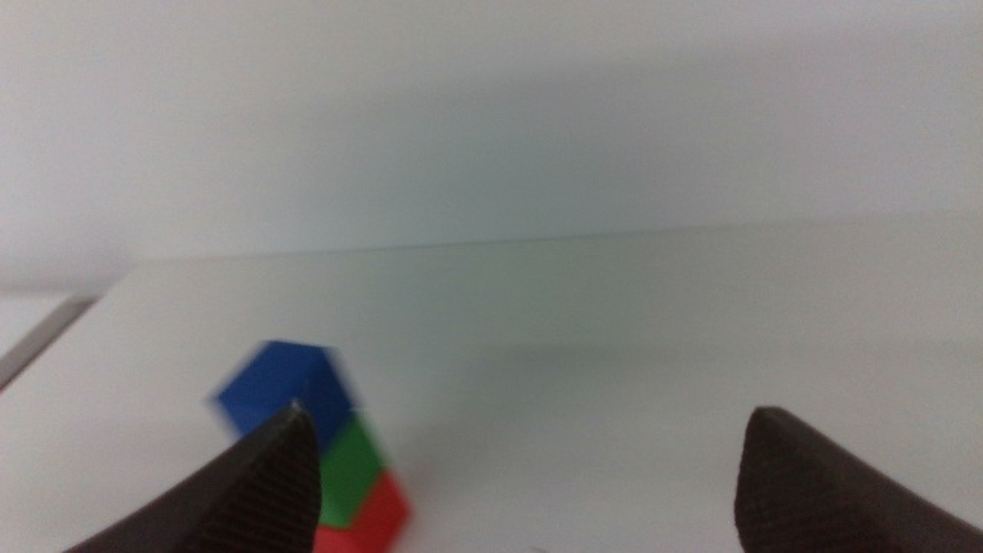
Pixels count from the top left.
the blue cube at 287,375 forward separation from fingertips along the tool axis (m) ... 0.226
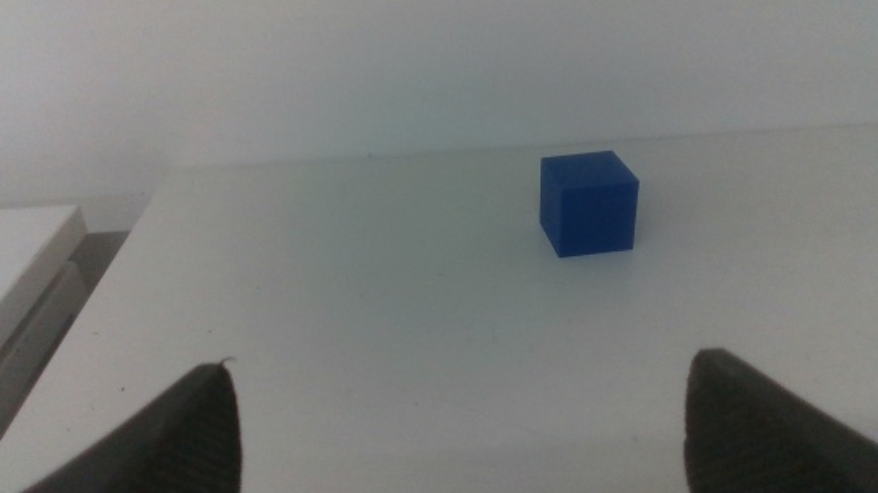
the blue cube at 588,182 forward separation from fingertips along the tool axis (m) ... 0.333
